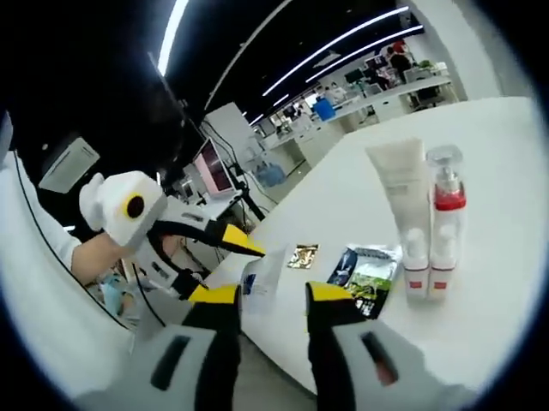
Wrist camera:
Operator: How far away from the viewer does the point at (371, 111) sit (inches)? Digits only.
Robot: 136.5
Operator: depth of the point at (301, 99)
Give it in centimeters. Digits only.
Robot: 492.3
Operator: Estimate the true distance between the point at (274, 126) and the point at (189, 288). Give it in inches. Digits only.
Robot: 230.3
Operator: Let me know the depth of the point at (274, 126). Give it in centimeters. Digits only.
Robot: 538.9
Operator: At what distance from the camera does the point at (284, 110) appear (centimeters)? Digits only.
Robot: 513.5
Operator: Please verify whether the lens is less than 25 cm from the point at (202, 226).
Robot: Yes.
